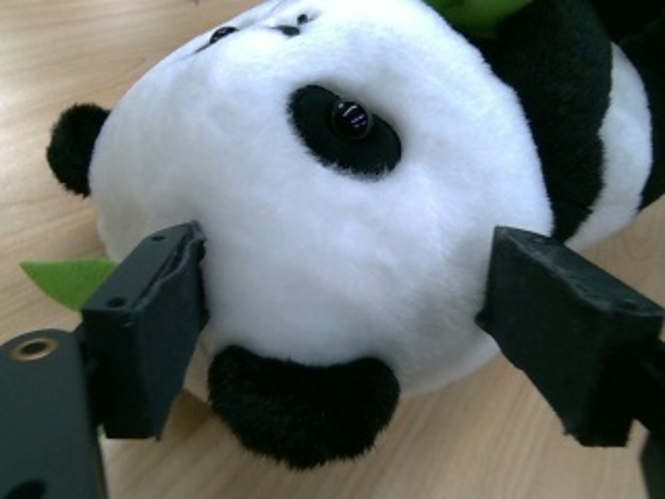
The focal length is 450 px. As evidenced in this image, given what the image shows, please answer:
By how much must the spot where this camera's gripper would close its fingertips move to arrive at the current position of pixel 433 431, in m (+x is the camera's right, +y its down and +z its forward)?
(0.035, 0.058, 0.052)

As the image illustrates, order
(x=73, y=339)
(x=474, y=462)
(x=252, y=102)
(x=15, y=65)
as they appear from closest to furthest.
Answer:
(x=73, y=339)
(x=252, y=102)
(x=474, y=462)
(x=15, y=65)

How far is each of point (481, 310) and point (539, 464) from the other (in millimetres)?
98

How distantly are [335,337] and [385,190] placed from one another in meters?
0.037

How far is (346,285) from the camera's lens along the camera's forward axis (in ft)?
0.343

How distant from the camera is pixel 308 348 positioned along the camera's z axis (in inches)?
4.17

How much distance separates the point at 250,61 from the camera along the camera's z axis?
0.349ft

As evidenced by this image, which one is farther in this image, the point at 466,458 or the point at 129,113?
the point at 466,458

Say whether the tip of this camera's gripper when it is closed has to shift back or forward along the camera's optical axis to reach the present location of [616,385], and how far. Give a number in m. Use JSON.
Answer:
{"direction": "back", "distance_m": 0.045}

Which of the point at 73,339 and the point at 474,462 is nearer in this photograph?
the point at 73,339

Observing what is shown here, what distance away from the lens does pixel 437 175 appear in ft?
0.363

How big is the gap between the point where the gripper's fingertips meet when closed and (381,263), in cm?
1.3

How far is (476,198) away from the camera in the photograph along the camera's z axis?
0.112m

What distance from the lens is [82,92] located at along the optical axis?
0.722ft

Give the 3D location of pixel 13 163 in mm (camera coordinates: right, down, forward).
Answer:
(-134, -36, 179)

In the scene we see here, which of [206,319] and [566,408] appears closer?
[566,408]

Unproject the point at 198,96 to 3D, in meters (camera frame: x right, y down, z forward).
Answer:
(-0.032, -0.037, 0.106)

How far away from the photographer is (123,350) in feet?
0.207

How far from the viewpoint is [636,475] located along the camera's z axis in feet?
0.601

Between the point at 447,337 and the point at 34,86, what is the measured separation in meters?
0.226

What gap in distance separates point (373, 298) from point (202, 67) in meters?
0.069

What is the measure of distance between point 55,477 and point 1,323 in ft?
0.412

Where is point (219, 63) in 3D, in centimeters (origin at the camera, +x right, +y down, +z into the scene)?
(-2.7, -4.5, 10.6)

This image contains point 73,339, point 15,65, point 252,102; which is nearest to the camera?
point 73,339

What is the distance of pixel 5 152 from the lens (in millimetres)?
181

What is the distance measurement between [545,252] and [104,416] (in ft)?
0.262

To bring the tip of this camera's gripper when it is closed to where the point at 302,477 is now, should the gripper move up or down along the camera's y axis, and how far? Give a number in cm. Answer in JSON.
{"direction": "down", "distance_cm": 6.4}
